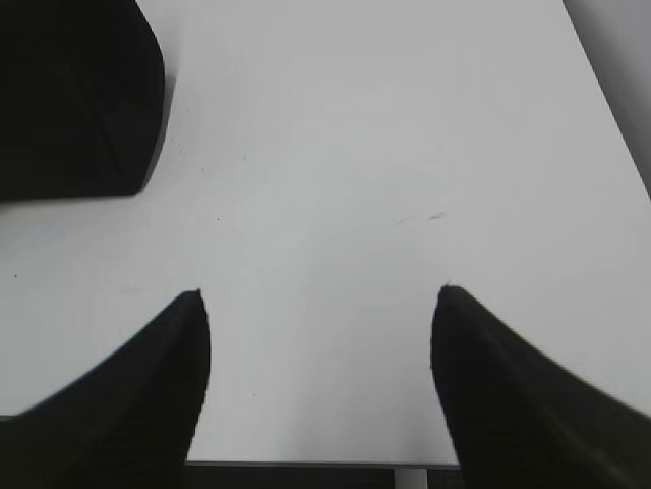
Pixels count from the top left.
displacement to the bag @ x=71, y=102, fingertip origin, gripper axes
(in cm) left by 15 centimeters; up by 1 centimeter; forward by 22 centimeters
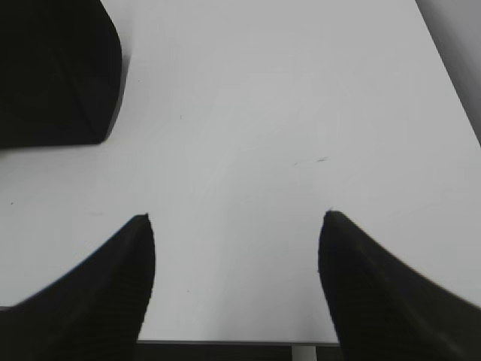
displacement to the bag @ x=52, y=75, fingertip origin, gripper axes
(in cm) left by 15 centimeters; up by 2 centimeters; forward by 21 centimeters
